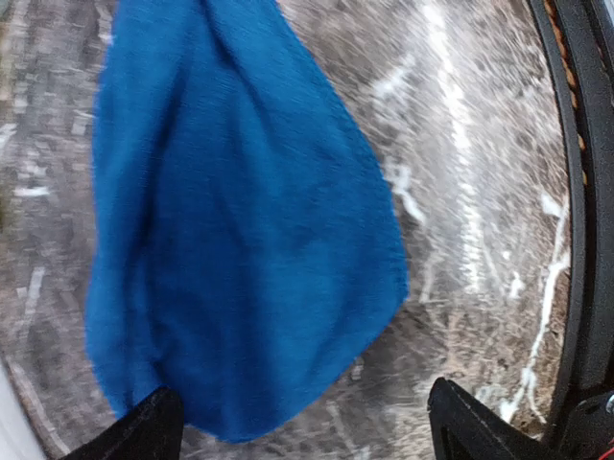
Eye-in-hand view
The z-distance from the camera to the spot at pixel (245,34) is 130 mm.
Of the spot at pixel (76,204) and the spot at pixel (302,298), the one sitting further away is the spot at pixel (76,204).
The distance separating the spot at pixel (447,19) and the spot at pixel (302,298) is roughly 146 mm.
